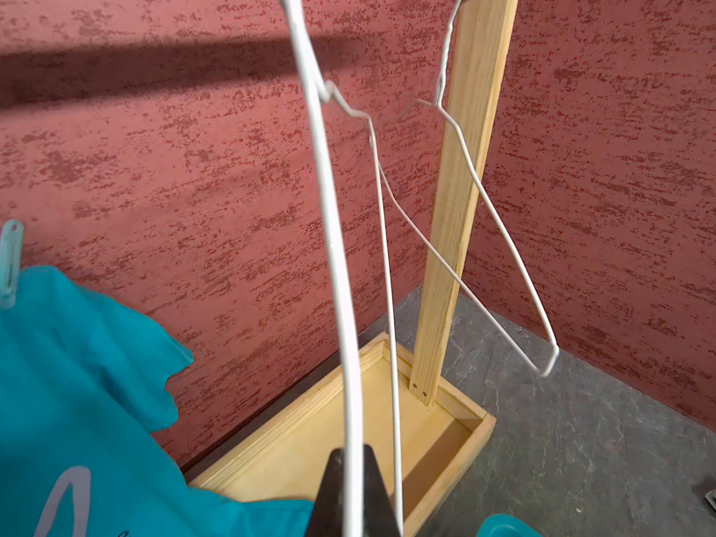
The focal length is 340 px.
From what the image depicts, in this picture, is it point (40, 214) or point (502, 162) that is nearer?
point (40, 214)

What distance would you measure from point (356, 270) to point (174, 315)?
0.312 m

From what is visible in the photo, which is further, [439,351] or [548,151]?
[548,151]

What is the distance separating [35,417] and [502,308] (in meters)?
0.821

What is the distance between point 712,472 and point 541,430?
23.4cm

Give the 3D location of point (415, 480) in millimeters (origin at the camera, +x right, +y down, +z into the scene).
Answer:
(84, 289, 488)

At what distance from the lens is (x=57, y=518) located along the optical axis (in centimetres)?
22.6

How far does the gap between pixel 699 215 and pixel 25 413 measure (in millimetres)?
784

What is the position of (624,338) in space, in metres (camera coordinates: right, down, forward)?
(0.502, 0.123, 0.644)

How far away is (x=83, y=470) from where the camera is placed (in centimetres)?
24.3

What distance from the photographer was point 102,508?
26.0 centimetres

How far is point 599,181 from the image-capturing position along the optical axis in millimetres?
576

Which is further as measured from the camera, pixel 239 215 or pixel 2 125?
pixel 239 215

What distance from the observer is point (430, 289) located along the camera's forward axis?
0.466m

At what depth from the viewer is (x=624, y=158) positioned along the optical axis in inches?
21.32

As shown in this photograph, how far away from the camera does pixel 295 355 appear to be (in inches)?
23.08

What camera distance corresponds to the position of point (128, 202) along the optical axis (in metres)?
0.310

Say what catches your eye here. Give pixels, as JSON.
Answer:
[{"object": "bare white hanger", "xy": [331, 225]}]
